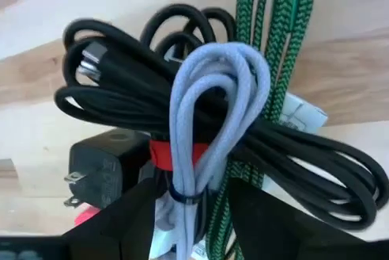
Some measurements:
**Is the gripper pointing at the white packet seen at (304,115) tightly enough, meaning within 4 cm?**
No

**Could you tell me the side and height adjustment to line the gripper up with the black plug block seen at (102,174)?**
4 cm to the left, 0 cm up

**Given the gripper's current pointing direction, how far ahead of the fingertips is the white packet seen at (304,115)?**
2 cm

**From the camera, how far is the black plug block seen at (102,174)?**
12 cm

